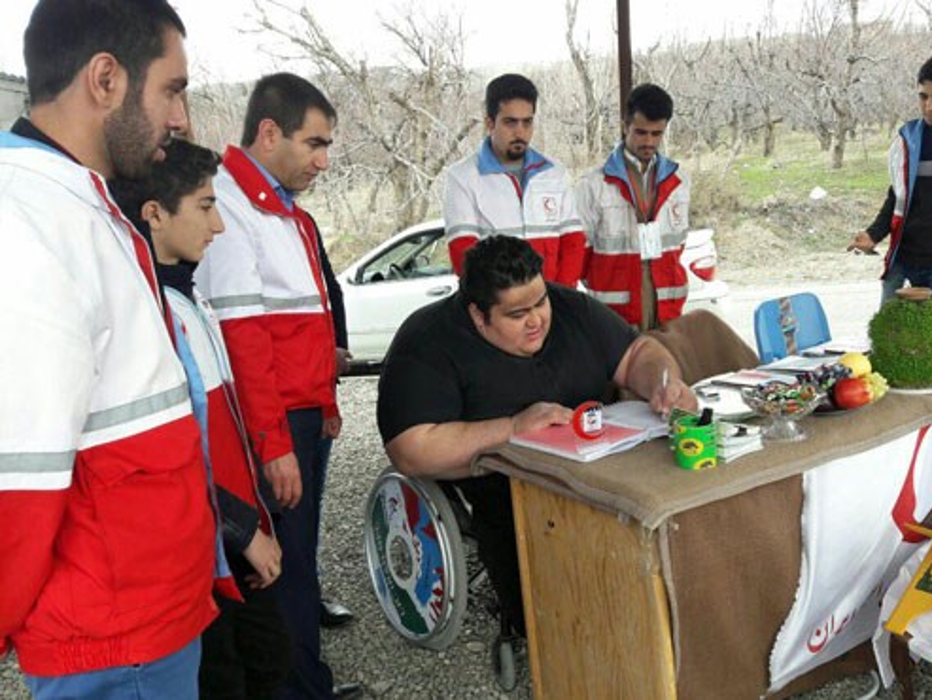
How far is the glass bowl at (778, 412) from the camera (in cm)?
207.6
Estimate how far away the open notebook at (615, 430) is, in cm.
205.5
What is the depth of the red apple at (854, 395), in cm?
219.7
